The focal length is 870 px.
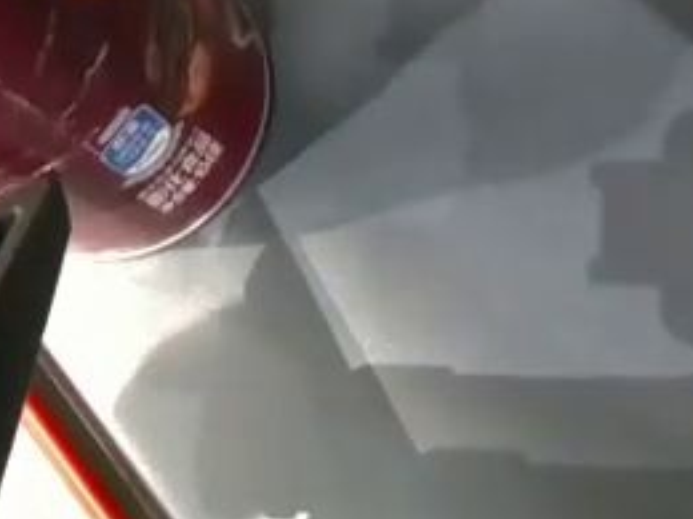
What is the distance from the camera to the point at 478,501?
182mm

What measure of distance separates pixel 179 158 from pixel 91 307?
0.06 meters

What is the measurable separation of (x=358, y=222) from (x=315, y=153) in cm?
1.9

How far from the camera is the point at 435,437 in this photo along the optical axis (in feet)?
0.61

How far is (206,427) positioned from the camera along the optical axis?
193 mm

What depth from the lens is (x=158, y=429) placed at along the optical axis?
19.5 centimetres

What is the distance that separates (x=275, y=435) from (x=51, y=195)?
92 mm

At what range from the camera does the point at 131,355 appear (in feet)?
0.65

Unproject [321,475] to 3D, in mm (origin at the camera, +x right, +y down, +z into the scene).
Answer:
(-6, 46, 189)

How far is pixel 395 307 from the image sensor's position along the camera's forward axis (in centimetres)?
19.1

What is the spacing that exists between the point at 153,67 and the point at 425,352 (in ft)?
0.29

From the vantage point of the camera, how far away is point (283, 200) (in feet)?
0.65

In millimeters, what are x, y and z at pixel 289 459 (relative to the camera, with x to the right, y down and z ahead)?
(-13, 43, 190)

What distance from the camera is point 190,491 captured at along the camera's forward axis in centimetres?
19.2

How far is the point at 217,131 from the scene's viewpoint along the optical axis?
0.552ft

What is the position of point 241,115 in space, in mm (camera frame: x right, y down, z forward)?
(-22, -30, 178)
